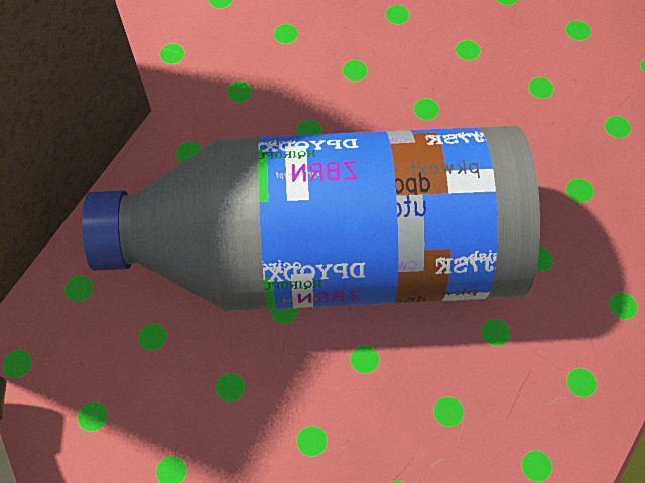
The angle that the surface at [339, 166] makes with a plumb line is 80°.
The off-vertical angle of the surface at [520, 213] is 62°.
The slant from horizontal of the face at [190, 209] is 34°.
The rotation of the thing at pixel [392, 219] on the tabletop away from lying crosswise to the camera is 3°.
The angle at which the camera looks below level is 66°.
